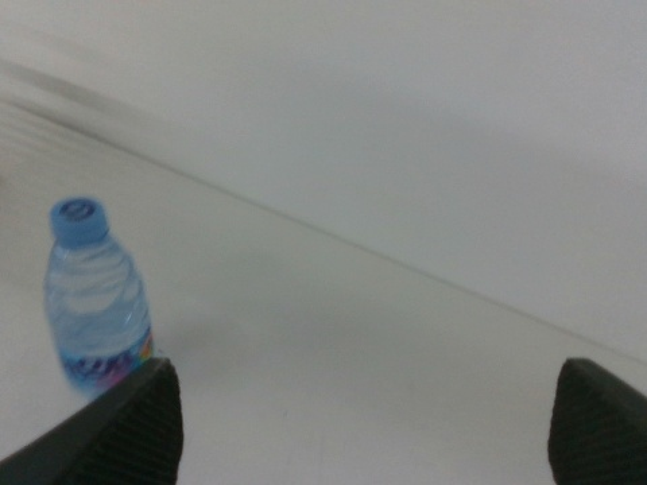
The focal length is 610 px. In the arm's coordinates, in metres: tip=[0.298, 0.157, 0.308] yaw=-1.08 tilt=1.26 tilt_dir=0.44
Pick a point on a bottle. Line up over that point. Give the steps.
Bottle: at (96, 305)
Going straight down, the gripper lands: below the picture
Gap right in the picture ≈ -0.129 m
Gap up in the picture ≈ 0.197 m
Picture right, in the arm's axes = (cos(yaw), sin(yaw)) = (cos(-1.08), sin(-1.08)) = (0.471, -0.882)
Picture up, in the arm's axes = (-sin(yaw), cos(yaw)) = (0.882, 0.471)
Move = gap right * picture right + gap up * picture up = -0.129 * (0.471, -0.882) + 0.197 * (0.882, 0.471) = (0.113, 0.207) m
Goal = tip + move = (0.298, 0.157) + (0.113, 0.207) = (0.411, 0.364) m
Distance to move = sqrt(0.113^2 + 0.207^2) = 0.236 m
Lined up before moving (within 0.02 m)? 0.236 >= 0.02, so no
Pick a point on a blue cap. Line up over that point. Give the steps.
Blue cap: at (78, 216)
Going straight down, the gripper lands: below the picture
Gap right in the picture ≈ -0.137 m
Gap up in the picture ≈ 0.209 m
Picture right, in the arm's axes = (cos(yaw), sin(yaw)) = (cos(-1.08), sin(-1.08)) = (0.471, -0.882)
Picture up, in the arm's axes = (-sin(yaw), cos(yaw)) = (0.882, 0.471)
Move = gap right * picture right + gap up * picture up = -0.137 * (0.471, -0.882) + 0.209 * (0.882, 0.471) = (0.120, 0.219) m
Goal = tip + move = (0.298, 0.157) + (0.120, 0.219) = (0.418, 0.376) m
Distance to move = sqrt(0.120^2 + 0.219^2) = 0.250 m
Lined up before moving (within 0.02 m)? 0.250 >= 0.02, so no
